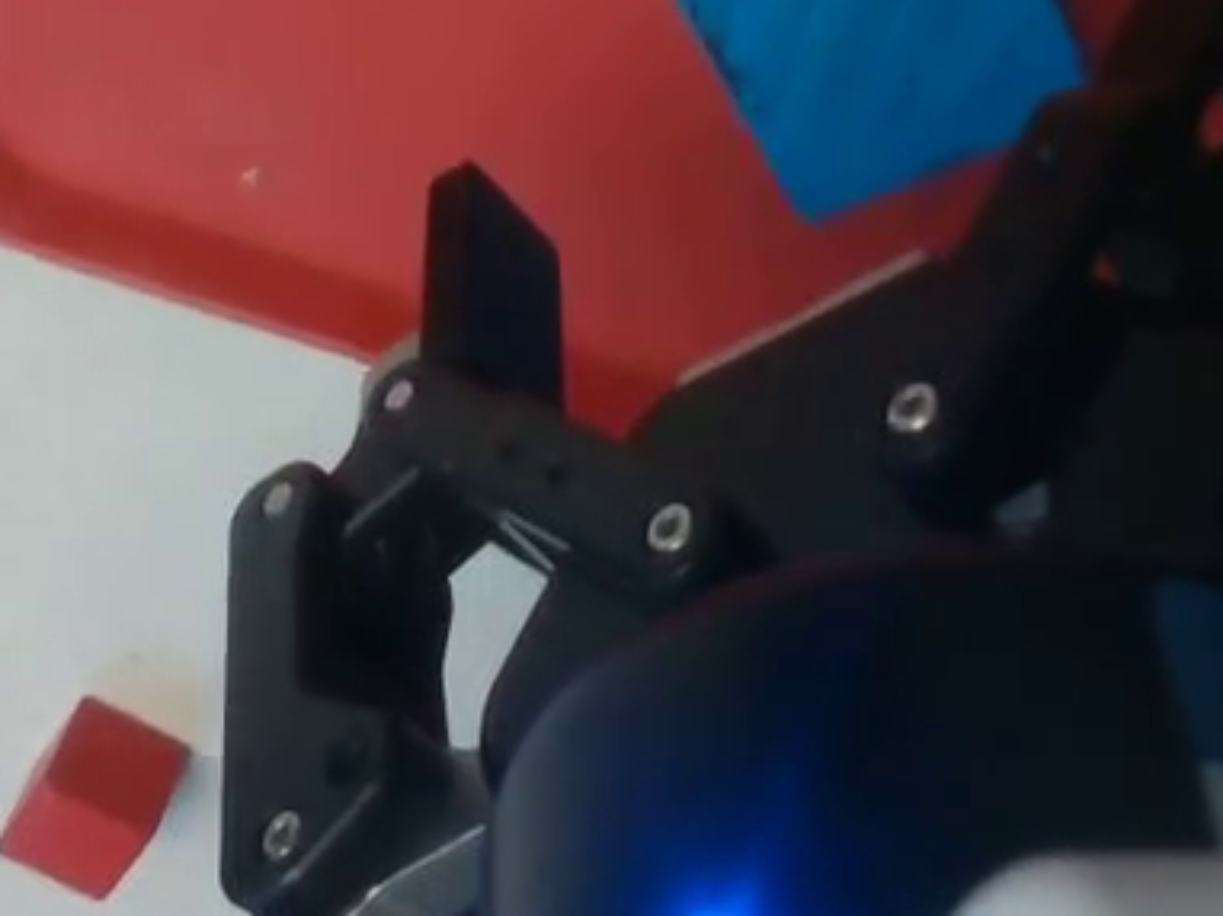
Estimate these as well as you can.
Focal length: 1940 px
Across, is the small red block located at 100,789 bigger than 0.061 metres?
No
